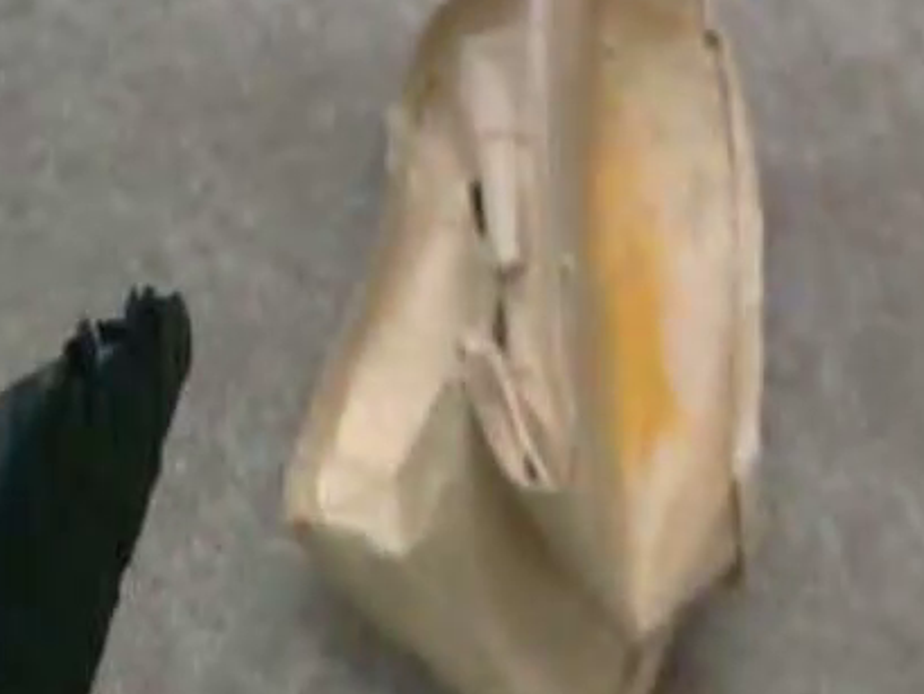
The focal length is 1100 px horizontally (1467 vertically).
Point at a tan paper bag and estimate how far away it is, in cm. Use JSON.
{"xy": [561, 313], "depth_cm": 23.0}
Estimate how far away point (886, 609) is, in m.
0.27
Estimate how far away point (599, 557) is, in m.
0.21
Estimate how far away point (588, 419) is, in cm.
22.0
